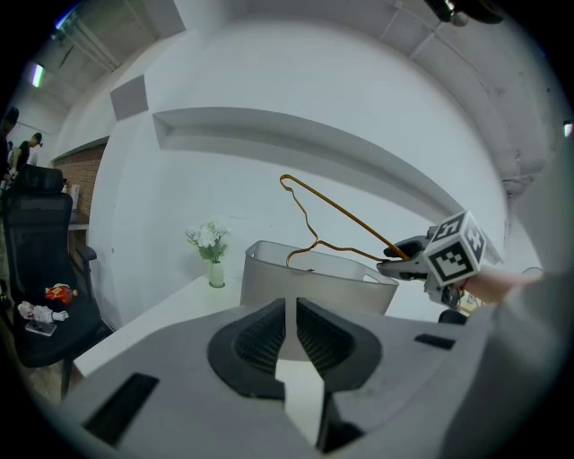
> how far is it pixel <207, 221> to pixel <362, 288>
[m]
0.638 m
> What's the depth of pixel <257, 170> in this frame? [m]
0.576 m
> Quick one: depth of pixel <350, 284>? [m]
0.214 m
